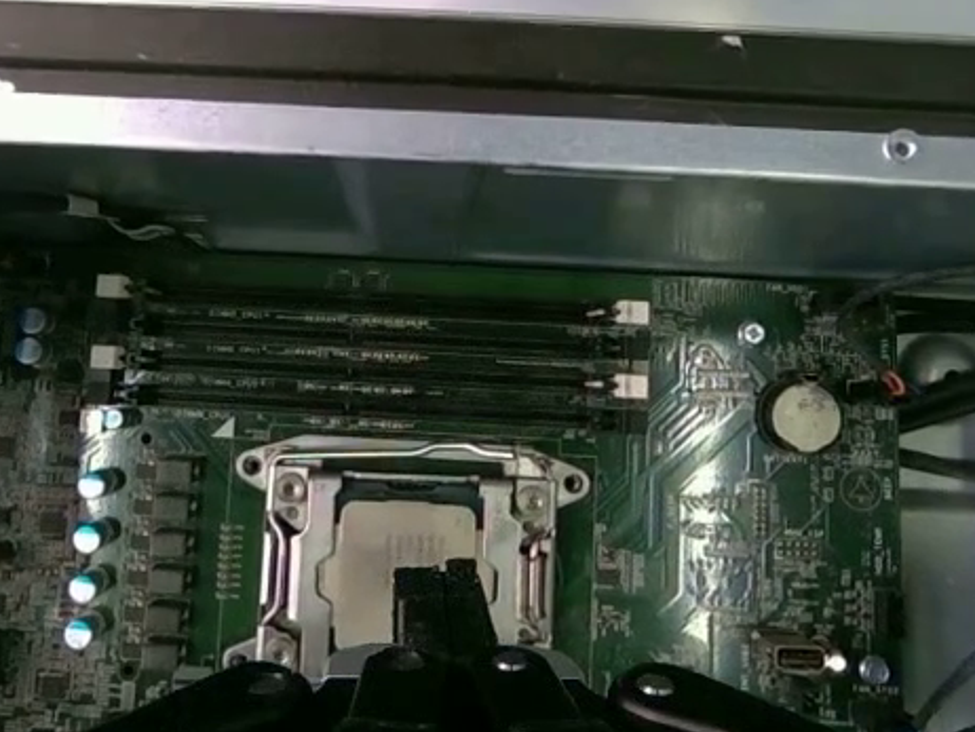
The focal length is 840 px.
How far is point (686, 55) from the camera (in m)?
0.104
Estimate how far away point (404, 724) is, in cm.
9.4
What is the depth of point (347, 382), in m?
0.248
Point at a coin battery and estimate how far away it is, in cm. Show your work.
Location: (800, 412)
Endpoints: (756, 414), (840, 414)
Size in the image = 840 - 756 = 84 px
Actual size ≈ 2.4 cm
Distance = focal length · actual size / size in the image = 840 · 2.4 / 84 = 24.0 cm
